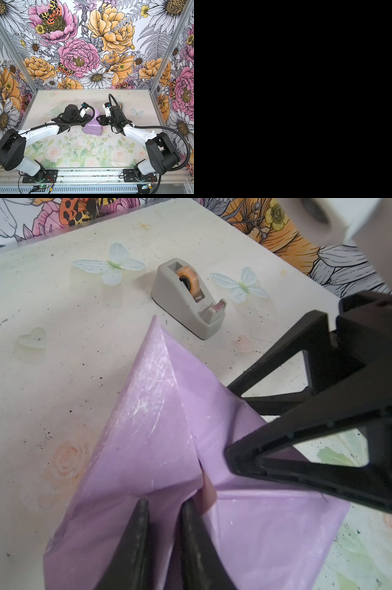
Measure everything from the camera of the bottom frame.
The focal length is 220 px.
To face the grey tape dispenser @ [188, 300] head-on, the hand should translate 4 centimetres to the right and 5 centimetres up.
The TCP reaches the paper @ [155, 407] after a tool-frame translation of 0 centimetres to the left, 3 centimetres up and 3 centimetres forward.
The range from the camera to the grey tape dispenser @ [188, 300] is 32 centimetres.
